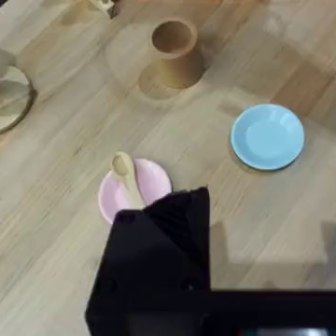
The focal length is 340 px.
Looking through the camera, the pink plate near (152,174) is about 15 in away.
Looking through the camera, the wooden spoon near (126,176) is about 15 in away.
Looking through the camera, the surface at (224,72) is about 16 in away.
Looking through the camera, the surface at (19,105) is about 17 in away.
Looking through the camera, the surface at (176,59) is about 14 in away.
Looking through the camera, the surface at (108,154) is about 16 in away.
